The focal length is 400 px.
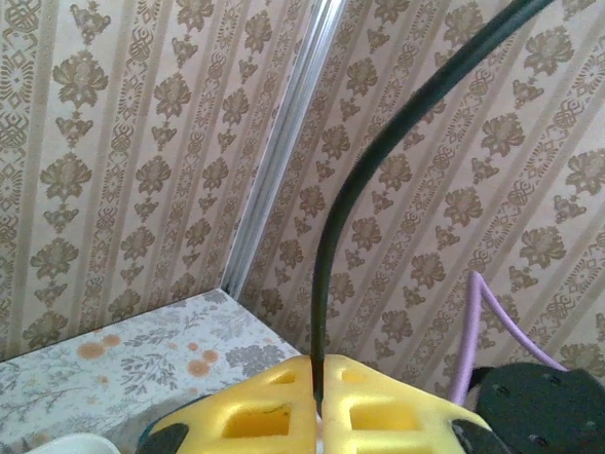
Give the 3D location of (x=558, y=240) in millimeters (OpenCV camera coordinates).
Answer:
(408, 22, 624)

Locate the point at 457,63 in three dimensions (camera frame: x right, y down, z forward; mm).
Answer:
(25, -27, 65)

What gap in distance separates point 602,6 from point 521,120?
0.178 meters

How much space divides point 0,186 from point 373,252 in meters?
0.607

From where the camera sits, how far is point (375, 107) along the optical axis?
2.501 feet

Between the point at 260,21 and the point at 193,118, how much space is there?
20.2 centimetres

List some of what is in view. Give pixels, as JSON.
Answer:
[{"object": "black cable", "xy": [334, 240]}]

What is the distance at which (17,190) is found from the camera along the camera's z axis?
517mm

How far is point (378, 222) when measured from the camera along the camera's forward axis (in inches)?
31.05

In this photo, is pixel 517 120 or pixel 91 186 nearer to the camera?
pixel 91 186

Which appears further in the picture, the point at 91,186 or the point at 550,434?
the point at 91,186

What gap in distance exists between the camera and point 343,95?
0.796 metres

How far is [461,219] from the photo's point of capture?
2.300ft

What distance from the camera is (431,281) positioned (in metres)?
0.743

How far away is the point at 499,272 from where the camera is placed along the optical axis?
677 mm

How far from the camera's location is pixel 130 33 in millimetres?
528

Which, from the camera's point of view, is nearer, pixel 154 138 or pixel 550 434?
pixel 550 434

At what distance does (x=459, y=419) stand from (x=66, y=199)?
63.0 cm
